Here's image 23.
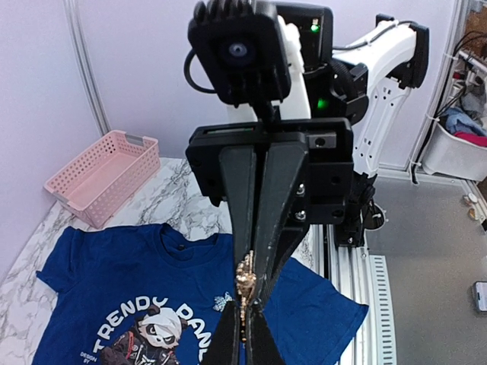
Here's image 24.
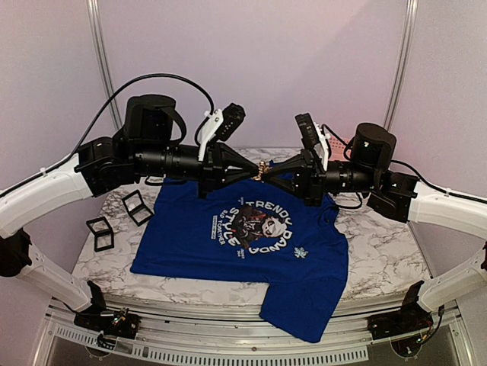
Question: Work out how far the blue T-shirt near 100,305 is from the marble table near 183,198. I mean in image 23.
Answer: 32.6 centimetres

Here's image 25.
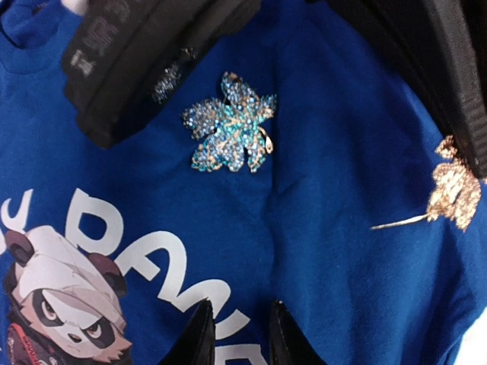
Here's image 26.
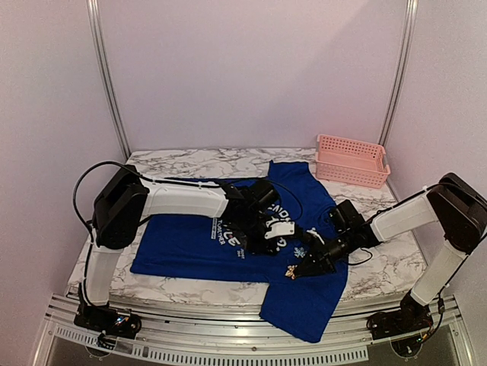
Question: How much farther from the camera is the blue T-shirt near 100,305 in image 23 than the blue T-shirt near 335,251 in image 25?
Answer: 31.9 centimetres

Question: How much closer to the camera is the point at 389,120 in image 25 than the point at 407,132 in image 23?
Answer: 54.8 centimetres

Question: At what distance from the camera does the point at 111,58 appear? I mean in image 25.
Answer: 3.9 centimetres

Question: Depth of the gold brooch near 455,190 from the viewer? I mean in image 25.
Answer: 6.3 centimetres

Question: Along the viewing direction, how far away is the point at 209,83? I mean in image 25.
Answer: 10.1 centimetres

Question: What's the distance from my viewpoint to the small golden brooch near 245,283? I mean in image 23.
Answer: 8.8 centimetres

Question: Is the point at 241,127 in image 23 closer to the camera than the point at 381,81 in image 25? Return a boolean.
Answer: false

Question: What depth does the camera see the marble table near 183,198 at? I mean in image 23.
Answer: 63.5 centimetres

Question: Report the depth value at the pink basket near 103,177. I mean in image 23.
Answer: 69.5 centimetres

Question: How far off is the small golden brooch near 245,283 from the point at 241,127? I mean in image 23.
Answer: 9.6 centimetres

